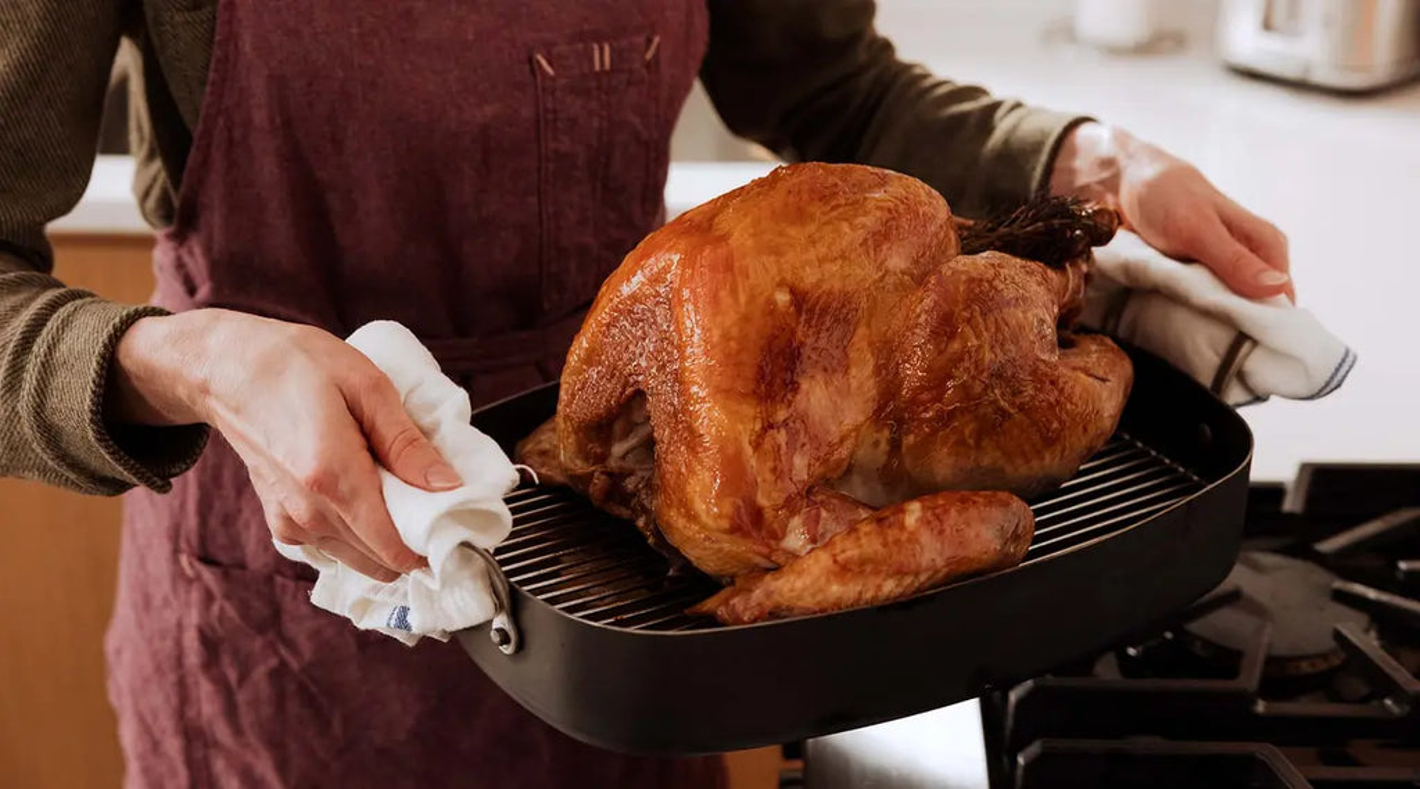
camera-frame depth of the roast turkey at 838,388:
1128mm.
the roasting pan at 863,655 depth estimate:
1027mm.
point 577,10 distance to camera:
1355mm.
